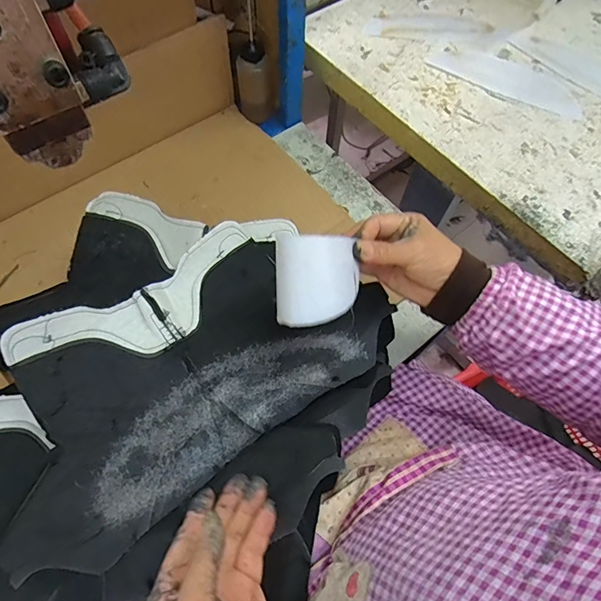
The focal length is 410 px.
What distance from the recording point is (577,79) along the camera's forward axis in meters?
0.577

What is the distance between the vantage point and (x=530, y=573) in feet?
0.695

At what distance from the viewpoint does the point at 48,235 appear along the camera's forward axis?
50.2 centimetres

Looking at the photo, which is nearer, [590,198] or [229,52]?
[590,198]

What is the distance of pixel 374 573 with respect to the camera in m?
0.296

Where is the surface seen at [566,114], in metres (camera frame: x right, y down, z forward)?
(0.358, -0.250, 0.548)

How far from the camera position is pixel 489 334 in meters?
0.351

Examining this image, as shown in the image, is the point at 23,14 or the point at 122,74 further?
the point at 122,74

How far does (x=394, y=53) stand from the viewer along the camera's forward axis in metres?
0.584

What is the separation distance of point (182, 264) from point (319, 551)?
0.321 meters

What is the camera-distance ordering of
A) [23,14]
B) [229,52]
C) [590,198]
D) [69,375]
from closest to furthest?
[23,14], [69,375], [590,198], [229,52]

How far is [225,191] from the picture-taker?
54.5 cm

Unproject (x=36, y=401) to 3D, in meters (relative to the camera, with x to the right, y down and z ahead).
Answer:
(-0.227, 0.087, 0.350)

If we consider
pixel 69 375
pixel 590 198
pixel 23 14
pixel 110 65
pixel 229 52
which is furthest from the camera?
pixel 229 52

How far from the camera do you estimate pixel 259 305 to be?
411 mm

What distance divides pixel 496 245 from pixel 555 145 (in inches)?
6.13

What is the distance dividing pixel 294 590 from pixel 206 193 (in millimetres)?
458

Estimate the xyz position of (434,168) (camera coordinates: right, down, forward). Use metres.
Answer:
(0.174, -0.171, 0.527)

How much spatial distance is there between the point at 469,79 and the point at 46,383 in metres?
0.625

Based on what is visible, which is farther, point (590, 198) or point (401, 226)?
point (590, 198)

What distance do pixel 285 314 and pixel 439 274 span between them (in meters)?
0.143

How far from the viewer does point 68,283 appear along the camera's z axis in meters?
0.420

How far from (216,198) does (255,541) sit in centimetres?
40.0
